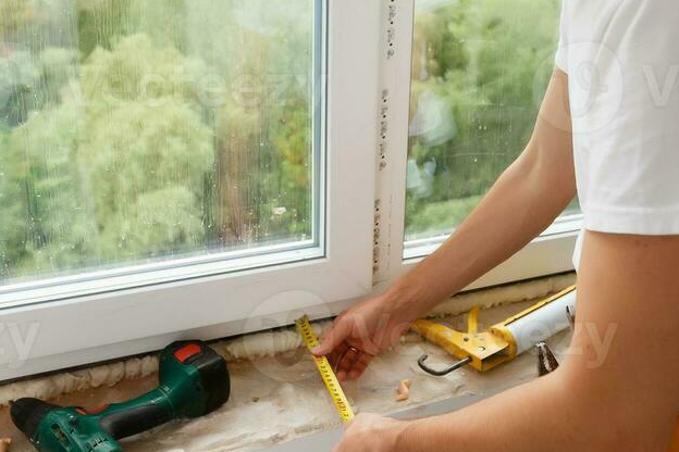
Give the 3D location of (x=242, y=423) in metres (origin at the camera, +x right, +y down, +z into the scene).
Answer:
(-0.14, 0.28, 1.09)

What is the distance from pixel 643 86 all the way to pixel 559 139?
1.38 feet

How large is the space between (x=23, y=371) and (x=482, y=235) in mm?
711

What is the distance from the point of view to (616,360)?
2.10 ft

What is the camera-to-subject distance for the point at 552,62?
1280 mm

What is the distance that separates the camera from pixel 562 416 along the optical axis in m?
0.69

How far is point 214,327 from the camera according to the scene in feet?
3.91

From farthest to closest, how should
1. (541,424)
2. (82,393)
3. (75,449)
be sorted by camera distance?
1. (82,393)
2. (75,449)
3. (541,424)

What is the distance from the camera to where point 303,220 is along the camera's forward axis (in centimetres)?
121

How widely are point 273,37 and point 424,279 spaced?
17.6 inches

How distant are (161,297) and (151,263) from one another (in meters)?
0.06

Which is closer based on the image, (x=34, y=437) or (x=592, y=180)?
(x=592, y=180)

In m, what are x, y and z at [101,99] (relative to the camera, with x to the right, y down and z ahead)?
(-0.34, -0.19, 1.01)

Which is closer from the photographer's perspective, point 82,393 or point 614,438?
point 614,438

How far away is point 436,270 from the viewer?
3.73ft

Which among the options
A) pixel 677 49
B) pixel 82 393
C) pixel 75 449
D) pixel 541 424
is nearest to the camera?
pixel 677 49

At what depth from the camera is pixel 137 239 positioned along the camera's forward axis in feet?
3.68

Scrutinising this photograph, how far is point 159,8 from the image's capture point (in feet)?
3.26

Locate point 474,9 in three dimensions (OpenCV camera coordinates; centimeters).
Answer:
(24, -38, 119)

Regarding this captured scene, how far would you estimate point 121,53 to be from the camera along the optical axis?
3.27 feet

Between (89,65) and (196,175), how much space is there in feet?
0.76

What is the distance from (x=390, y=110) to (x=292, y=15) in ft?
0.72

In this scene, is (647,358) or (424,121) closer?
(647,358)
